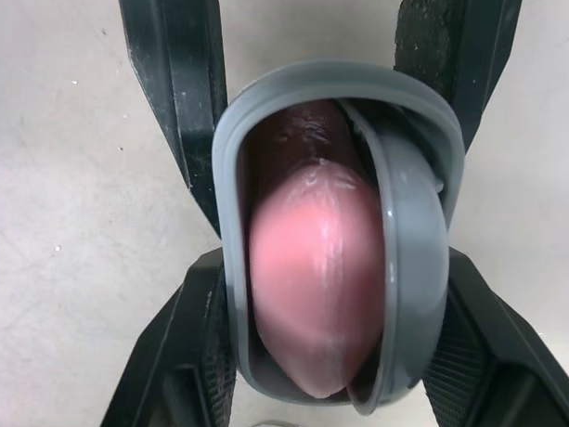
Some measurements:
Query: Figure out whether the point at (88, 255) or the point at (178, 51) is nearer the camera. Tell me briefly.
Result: It's the point at (178, 51).
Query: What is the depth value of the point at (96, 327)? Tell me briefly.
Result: It's roughly 137 mm from the lens.
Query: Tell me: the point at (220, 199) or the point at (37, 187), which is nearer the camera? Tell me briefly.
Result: The nearer one is the point at (220, 199).
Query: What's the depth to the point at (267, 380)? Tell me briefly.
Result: The camera is 72 mm from the point at (267, 380).
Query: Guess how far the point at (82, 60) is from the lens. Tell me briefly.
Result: About 123 mm.
